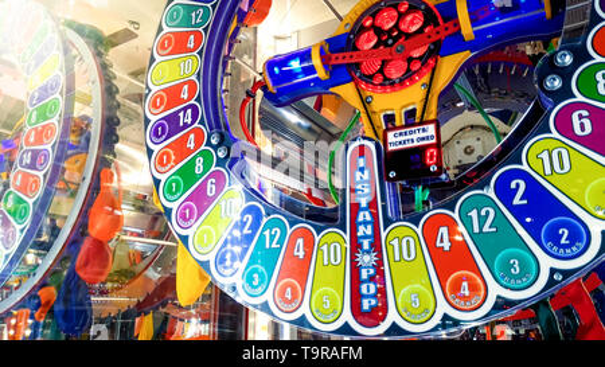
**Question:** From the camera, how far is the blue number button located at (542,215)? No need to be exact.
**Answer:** Around 34 in.

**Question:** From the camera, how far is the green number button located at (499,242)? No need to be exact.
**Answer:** Around 35 in.

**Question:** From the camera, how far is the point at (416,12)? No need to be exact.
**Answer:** Around 43 in.

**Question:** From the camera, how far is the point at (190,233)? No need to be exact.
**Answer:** Around 44 in.

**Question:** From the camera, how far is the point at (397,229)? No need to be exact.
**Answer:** Around 38 in.

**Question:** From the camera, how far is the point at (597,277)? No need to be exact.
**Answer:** Around 43 in.

